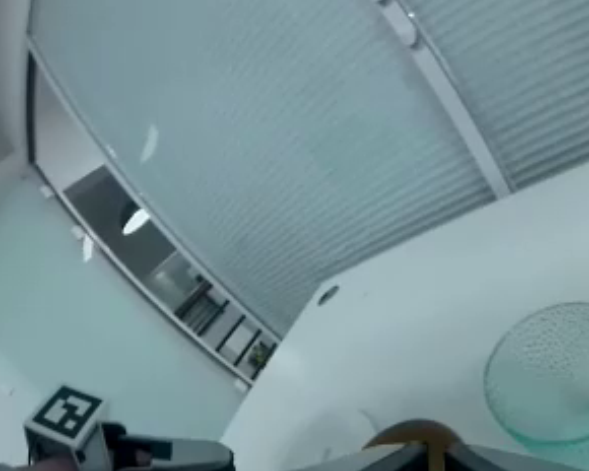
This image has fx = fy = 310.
The 3D distance between the spot at pixel (543,313) and the spot at pixel (236,360) comes to 239.2 centimetres.
The distance from the camera to the spot at pixel (480,218) is 47.1 centimetres.
The distance from the spot at pixel (212,141) to the spot at pixel (301,303) is 60.5 centimetres.
In camera coordinates, the spot at pixel (482,39) has a depth of 43.3 centimetres.
When the spot at pixel (415,17) and the spot at pixel (212,141) are compared by distance to the camera, the closer is the spot at pixel (415,17).
The spot at pixel (301,303) has a depth from the camera of 114.2 centimetres.
In camera coordinates, the spot at pixel (543,313) has a depth of 11.4 centimetres.
